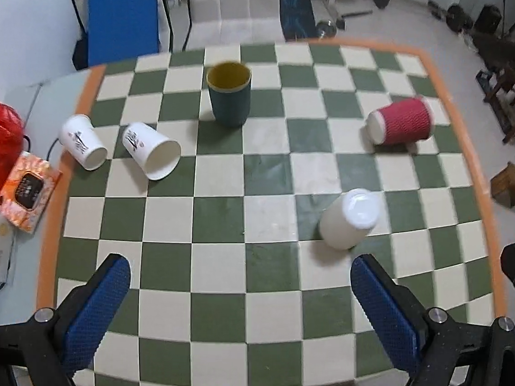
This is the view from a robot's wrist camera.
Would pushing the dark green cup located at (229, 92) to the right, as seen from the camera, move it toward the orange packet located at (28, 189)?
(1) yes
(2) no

2

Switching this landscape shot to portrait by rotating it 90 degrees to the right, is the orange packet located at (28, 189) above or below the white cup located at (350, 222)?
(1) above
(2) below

1

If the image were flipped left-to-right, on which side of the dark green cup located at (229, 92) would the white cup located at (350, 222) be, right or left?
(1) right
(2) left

2

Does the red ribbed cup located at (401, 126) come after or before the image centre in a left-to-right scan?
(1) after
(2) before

1

